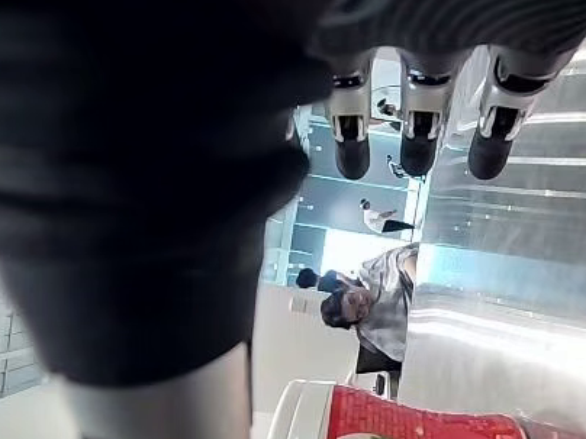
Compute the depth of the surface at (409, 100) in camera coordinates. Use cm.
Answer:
~14.8 centimeters.
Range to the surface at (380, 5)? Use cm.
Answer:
~7.7 centimeters.
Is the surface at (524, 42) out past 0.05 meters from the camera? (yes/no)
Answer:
Yes.
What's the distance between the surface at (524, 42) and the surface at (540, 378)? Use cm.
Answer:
~13.8 centimeters.
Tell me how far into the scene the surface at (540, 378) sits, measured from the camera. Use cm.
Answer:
~16.3 centimeters.
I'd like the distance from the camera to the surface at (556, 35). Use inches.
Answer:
~3.2 inches.
